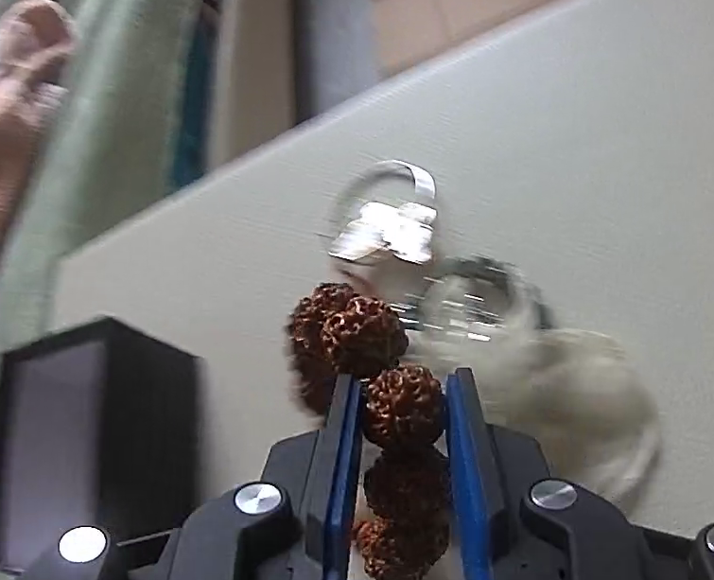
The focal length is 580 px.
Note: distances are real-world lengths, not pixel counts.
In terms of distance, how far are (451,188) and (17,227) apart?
408mm

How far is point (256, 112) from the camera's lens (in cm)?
76.2

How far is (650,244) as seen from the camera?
0.181 metres

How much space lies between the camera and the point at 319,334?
0.480 ft

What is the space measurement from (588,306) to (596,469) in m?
0.056

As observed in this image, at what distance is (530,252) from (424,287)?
0.043 metres

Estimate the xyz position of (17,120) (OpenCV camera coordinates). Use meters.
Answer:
(-0.332, -0.154, 0.477)

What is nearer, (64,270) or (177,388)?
(177,388)

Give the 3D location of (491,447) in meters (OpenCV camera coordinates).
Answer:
(0.022, 0.026, 0.092)

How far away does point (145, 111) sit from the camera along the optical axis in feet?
1.759

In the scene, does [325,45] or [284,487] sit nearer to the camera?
[284,487]

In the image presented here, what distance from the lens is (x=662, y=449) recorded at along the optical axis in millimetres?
156

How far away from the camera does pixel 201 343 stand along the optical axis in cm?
27.7

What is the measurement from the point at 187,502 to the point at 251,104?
0.623 meters

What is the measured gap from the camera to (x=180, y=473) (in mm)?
239

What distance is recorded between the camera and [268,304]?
0.866 ft

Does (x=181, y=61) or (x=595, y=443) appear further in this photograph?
(x=181, y=61)
